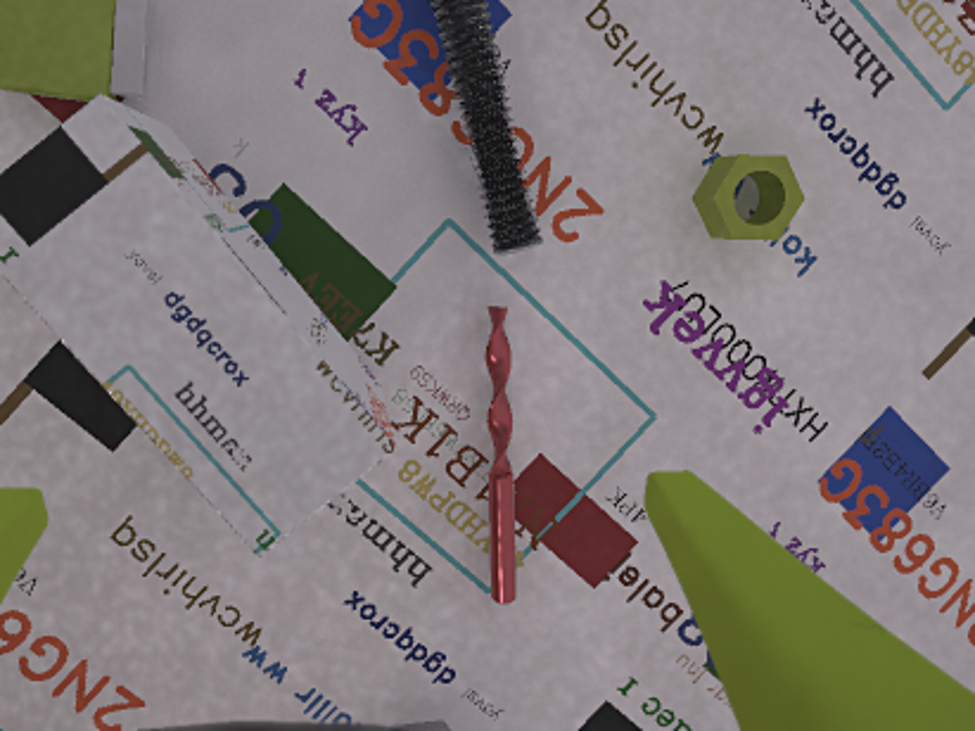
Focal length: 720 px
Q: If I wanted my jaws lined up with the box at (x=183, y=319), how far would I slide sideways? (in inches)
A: Should be 1.5 inches left.
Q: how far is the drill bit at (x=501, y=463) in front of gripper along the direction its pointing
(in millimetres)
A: 105 millimetres or so.
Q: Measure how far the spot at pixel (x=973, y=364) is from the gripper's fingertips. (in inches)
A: Something like 9.9 inches.
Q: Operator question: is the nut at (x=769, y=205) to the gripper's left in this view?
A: no
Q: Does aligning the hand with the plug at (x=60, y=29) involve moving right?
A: no
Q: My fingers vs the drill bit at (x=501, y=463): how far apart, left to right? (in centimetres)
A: That's 4.2 centimetres right.
